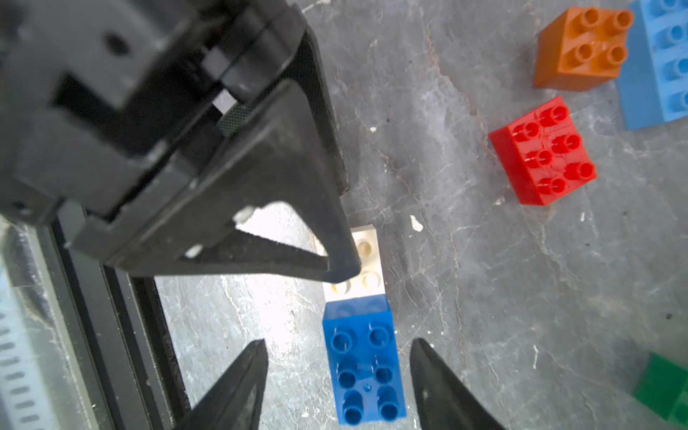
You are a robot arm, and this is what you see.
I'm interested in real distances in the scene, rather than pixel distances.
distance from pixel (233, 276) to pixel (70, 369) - 0.138 m
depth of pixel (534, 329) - 0.160 m
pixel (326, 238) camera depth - 0.081 m
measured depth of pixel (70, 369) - 0.175 m
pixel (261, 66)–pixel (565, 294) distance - 0.212 m
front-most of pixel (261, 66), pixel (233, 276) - pixel (261, 66)
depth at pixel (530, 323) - 0.160 m
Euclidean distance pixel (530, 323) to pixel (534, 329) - 0.004 m
